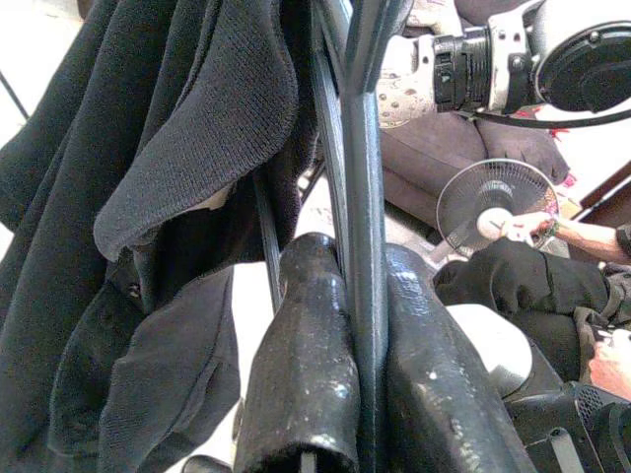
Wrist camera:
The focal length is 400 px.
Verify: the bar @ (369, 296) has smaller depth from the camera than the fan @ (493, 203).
yep
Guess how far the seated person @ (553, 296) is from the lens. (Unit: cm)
around 77.6 centimeters
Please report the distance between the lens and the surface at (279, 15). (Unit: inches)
around 3.6 inches
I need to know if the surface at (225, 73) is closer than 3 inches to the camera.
nope
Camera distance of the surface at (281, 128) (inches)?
around 3.6 inches
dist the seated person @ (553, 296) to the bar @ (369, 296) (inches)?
around 33.5 inches
